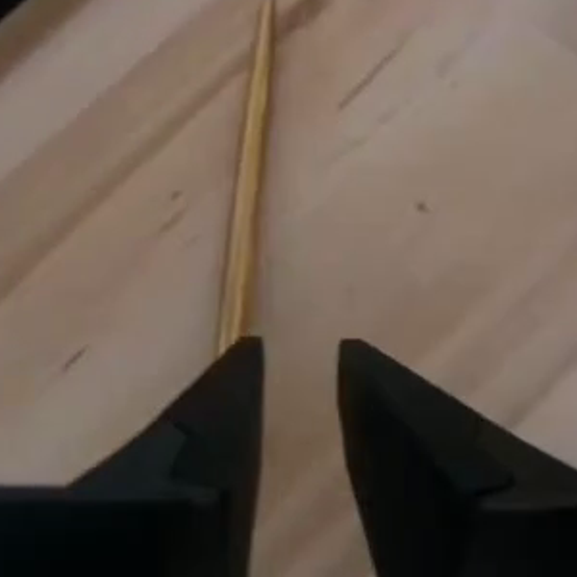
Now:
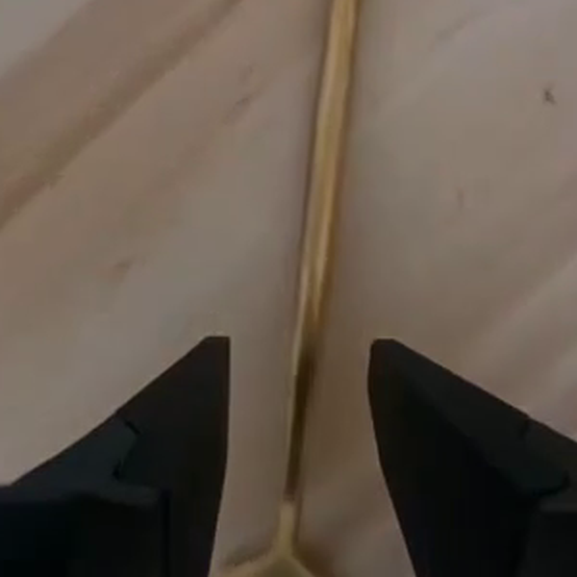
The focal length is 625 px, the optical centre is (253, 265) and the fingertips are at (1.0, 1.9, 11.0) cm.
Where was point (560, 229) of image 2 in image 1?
[434, 317]
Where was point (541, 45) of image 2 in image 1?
[413, 167]
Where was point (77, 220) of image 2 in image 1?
[37, 318]
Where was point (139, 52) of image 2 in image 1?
[87, 181]
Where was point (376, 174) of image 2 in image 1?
[281, 277]
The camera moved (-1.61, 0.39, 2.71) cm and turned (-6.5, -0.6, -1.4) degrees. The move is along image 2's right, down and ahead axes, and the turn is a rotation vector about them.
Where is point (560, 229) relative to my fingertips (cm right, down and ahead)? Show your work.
Match in image 1: (434, 317)
Lens distortion: small
Without the rotation = (434, 317) rotated by (6.5, 0.6, 1.4) degrees = (440, 251)
Disparity in x = 440 − 560 = -120 px
Pixels from centre = 440 − 253 = 187 px
Depth = (focal length × move right − pixels from centre × move ahead) ÷ disparity = (625 × (-1.61) − 187 × 2.71) ÷ (-120) = (-1006.25 − 506.77) ÷ (-120) = -1513.02 ÷ (-120) = 12.6 cm
Right of the camera = (x − centre x) × depth ÷ focal length = (560 − 253) × 12.6 ÷ 625 = 6.2 cm
Down from the camera = (y − centre y) × depth ÷ focal length = (229 − 265) × 12.6 ÷ 625 = -0.7 cm
Offset = (right, down, depth) − fingertips = (6.2, -0.7, 12.6) − (1.0, 1.9, 11.0) = (5.2, -2.6, 1.6) cm
Would the fingertips close on that exact spot? no
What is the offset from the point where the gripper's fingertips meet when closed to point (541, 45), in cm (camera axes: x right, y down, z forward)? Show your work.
Match in image 1: (413, 167)
Lens distortion: small
Without the rotation = (413, 167) rotated by (6.5, 0.6, 1.4) degrees = (427, 97)
Disparity in x = 427 − 541 = -114 px
Pixels from centre = 427 − 253 = 174 px
Depth = (focal length × move right − pixels from centre × move ahead) ÷ disparity = (625 × (-1.61) − 174 × 2.71) ÷ (-114) = (-1006.25 − 471.54) ÷ (-114) = -1477.79 ÷ (-114) = 13.0 cm
Right of the camera = (x − centre x) × depth ÷ focal length = (541 − 253) × 13.0 ÷ 625 = 6.0 cm
Down from the camera = (y − centre y) × depth ÷ focal length = (45 − 265) × 13.0 ÷ 625 = -4.6 cm
Offset = (right, down, depth) − fingertips = (6.0, -4.6, 13.0) − (1.0, 1.9, 11.0) = (5.0, -6.5, 2.0) cm
Would the fingertips close on that exact spot? no
